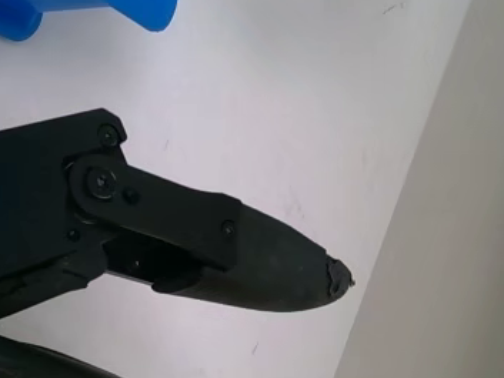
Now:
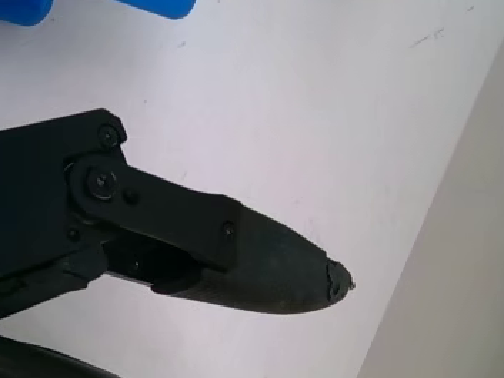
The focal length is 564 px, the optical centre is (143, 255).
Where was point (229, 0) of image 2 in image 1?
out of view
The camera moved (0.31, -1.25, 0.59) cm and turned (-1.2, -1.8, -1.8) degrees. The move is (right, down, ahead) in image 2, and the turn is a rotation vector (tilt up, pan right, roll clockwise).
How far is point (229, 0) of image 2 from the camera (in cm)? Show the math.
In image 1: out of view, so can't triangulate
Estimated depth: about 28.7 cm
